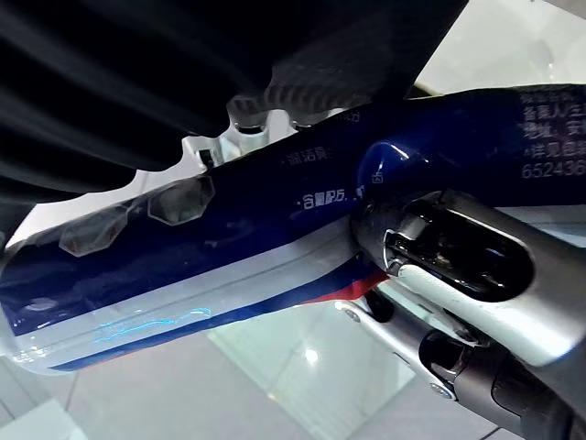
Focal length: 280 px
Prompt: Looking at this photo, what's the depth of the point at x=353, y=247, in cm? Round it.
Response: It's about 9 cm away.

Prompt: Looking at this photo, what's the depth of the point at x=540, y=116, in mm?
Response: About 84 mm from the camera.

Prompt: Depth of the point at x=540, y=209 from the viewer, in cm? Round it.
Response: Around 8 cm.

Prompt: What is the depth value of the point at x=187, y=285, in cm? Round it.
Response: Its depth is about 9 cm.

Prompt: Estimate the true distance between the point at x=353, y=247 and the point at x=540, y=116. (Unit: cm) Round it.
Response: About 7 cm, straight-line.

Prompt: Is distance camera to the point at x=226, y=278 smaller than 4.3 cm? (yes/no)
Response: No.

